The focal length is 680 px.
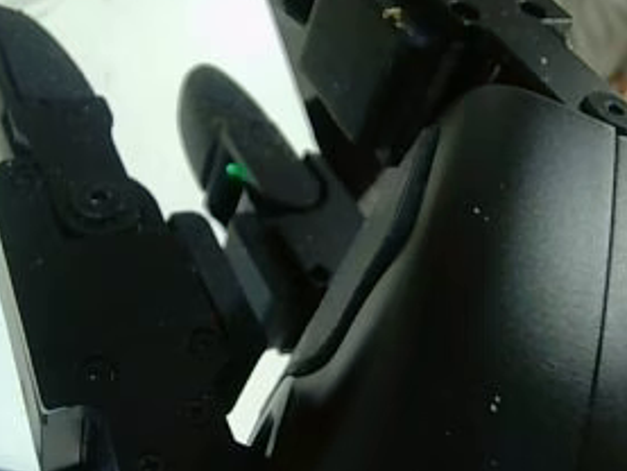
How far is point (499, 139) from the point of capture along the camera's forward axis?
0.07 meters

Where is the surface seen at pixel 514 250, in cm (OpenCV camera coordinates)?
(1.8, 0.1, 6.3)

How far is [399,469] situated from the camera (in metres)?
0.06

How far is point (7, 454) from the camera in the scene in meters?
0.25

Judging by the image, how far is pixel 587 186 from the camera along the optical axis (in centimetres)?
7.1

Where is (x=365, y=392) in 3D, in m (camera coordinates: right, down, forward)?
(0.004, 0.014, 0.059)

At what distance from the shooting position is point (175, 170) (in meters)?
0.40

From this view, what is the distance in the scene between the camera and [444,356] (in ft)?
0.19

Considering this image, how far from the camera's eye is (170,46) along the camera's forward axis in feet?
1.40

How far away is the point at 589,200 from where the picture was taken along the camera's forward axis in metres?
0.07

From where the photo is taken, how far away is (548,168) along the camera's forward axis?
0.229 feet

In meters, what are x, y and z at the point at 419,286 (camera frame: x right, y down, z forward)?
(0.009, 0.005, 0.062)
